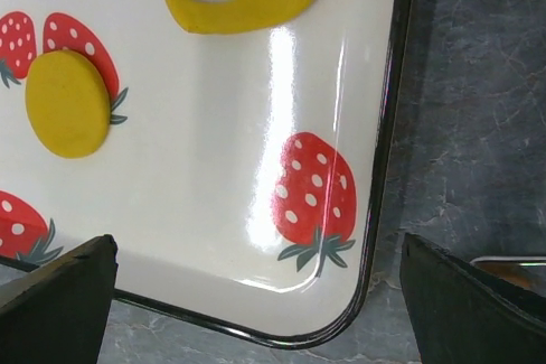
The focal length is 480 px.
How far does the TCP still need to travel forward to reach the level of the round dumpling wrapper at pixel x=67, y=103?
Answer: about 4.2 in
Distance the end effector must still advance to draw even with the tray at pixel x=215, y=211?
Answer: about 2.3 in
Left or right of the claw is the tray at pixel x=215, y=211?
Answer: left
